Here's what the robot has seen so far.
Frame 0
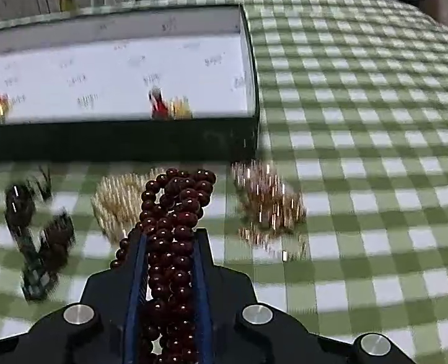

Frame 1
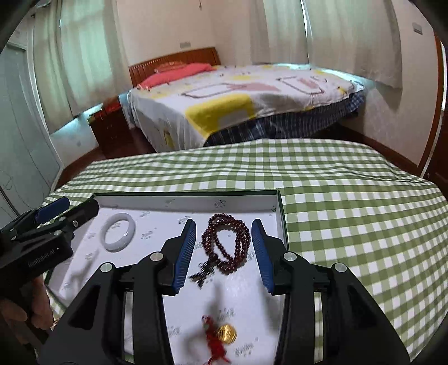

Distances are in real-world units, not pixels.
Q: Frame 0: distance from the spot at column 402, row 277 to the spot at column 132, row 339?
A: 14.7 centimeters
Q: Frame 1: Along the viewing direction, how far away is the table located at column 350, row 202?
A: 20.4 centimeters
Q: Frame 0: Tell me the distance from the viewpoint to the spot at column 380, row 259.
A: 17.9 centimeters
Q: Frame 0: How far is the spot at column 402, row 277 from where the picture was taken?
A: 17.1 centimeters
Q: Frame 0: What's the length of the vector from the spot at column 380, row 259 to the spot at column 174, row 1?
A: 48.4 centimeters
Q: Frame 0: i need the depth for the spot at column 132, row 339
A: 7.1 centimeters
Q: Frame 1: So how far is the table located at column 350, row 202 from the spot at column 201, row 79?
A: 122.7 centimeters
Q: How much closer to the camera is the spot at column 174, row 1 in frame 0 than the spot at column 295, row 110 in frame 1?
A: 8.1 centimeters
